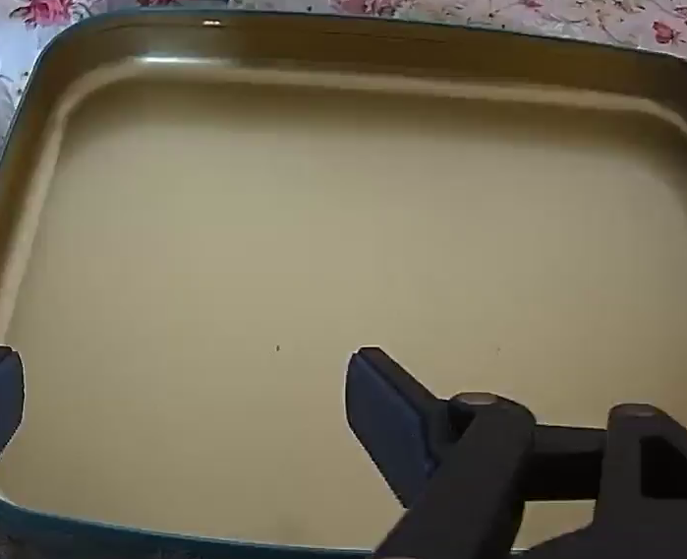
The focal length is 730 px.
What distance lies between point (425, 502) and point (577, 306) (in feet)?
0.67

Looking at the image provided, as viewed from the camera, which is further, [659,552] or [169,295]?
[169,295]

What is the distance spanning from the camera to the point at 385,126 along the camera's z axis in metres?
0.29

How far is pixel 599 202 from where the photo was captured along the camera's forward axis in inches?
11.47

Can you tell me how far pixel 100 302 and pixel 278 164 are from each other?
8.7 cm

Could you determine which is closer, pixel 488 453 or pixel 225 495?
pixel 488 453

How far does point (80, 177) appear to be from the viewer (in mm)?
262

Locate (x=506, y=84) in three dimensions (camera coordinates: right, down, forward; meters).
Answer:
(0.074, -0.083, 0.309)

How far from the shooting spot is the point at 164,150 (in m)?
0.27

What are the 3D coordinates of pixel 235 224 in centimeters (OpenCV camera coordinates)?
(-3.9, -2.0, 26.1)

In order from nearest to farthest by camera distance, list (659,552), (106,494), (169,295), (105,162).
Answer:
(659,552)
(106,494)
(169,295)
(105,162)

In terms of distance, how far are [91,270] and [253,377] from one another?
6.8 cm

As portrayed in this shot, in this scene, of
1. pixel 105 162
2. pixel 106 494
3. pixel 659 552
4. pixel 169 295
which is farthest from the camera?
pixel 105 162

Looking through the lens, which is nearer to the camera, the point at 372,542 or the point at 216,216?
the point at 372,542

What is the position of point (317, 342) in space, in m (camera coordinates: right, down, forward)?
(-0.008, 0.021, 0.242)

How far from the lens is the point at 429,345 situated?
248 millimetres

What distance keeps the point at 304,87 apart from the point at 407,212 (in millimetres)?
72

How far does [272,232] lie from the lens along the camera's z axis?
261mm

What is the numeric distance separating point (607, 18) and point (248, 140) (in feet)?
0.63

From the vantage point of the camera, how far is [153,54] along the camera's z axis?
0.29 metres

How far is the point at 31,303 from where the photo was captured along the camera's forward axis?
231mm

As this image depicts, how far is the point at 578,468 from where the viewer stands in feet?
0.31

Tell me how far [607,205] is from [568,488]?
0.716 feet
